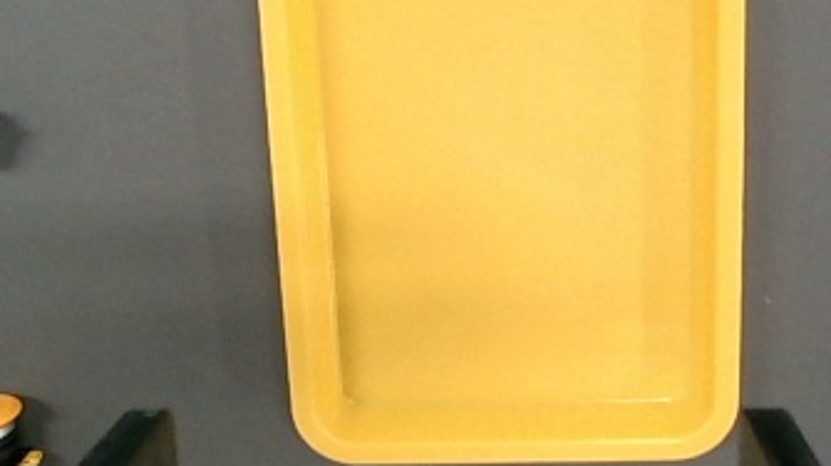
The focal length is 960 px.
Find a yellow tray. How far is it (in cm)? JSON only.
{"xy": [504, 75], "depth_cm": 55.8}
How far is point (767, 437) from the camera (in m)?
0.136
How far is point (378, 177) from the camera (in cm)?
57.1
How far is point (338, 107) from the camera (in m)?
0.564
